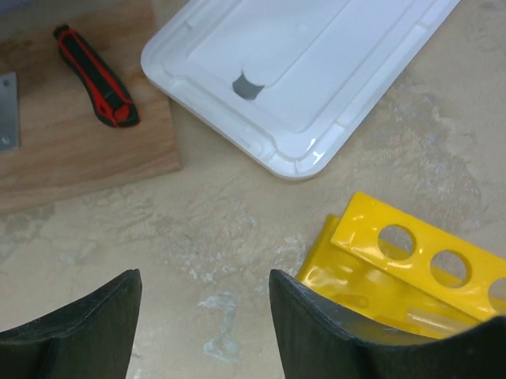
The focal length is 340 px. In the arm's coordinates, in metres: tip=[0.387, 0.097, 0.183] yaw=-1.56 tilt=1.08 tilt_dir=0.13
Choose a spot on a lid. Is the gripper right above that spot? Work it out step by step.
Lid: at (281, 69)
Where the gripper would land: (245, 295)
Gap right in the image ≈ 0.046 m
Gap up in the image ≈ 0.217 m
Image right, in the arm's axes = (cos(yaw), sin(yaw)) = (cos(-1.56), sin(-1.56)) = (0.011, -1.000)
Image up, in the arm's axes = (-sin(yaw), cos(yaw)) = (1.000, 0.011)
Move = gap right · image right + gap up · image up = 0.046 · (0.011, -1.000) + 0.217 · (1.000, 0.011) = (0.218, -0.044) m
New position = tip + move = (0.387, 0.097) + (0.218, -0.044) = (0.605, 0.053) m
Length of the move = √(0.218² + (-0.044)²) = 0.222 m
Lined up (within 0.02 m)? 0.222 ≥ 0.02, so no
